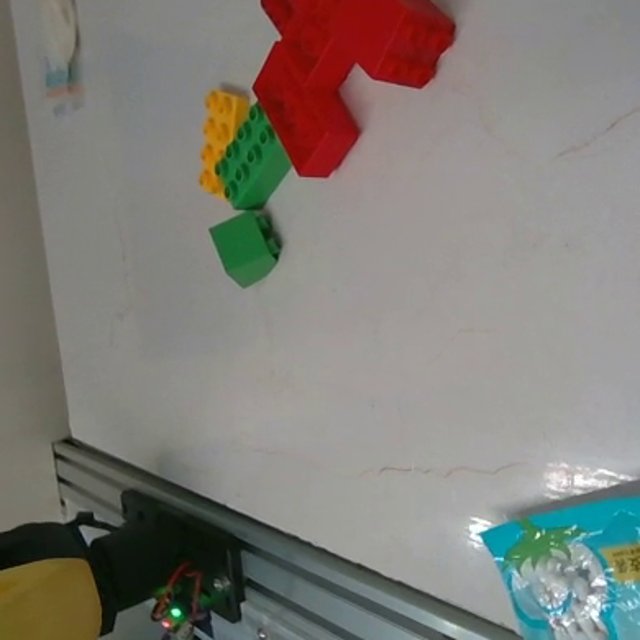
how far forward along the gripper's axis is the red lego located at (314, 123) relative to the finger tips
26.8 centimeters
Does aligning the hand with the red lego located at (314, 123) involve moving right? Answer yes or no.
no
